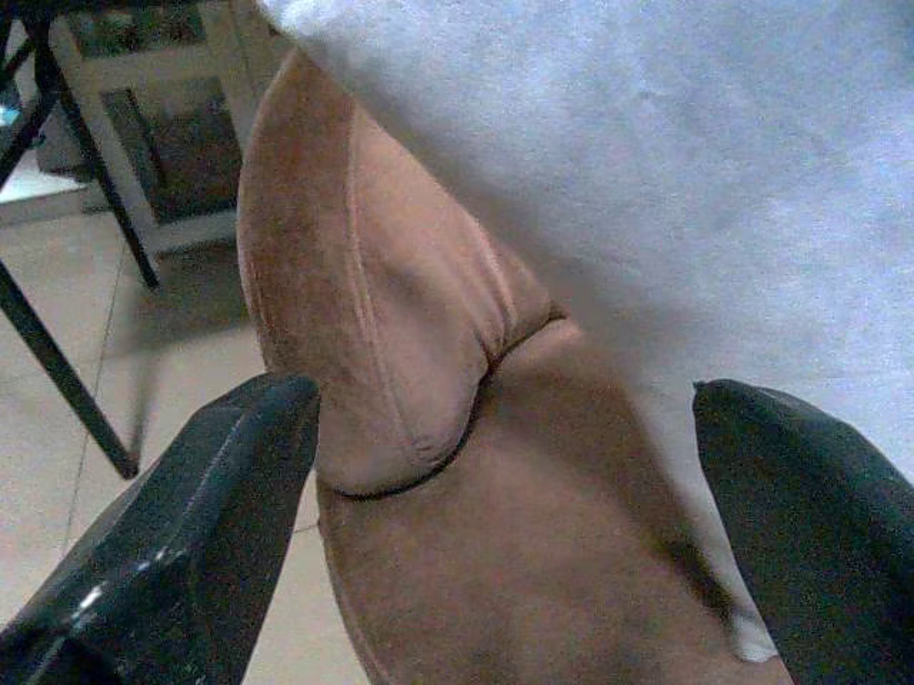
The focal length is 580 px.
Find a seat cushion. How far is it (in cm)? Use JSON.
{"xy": [534, 564], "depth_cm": 41.4}
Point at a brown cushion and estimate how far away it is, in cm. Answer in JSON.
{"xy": [382, 293], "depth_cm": 38.4}
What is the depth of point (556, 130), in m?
0.157
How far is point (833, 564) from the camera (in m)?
0.068
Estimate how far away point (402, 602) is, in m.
0.422
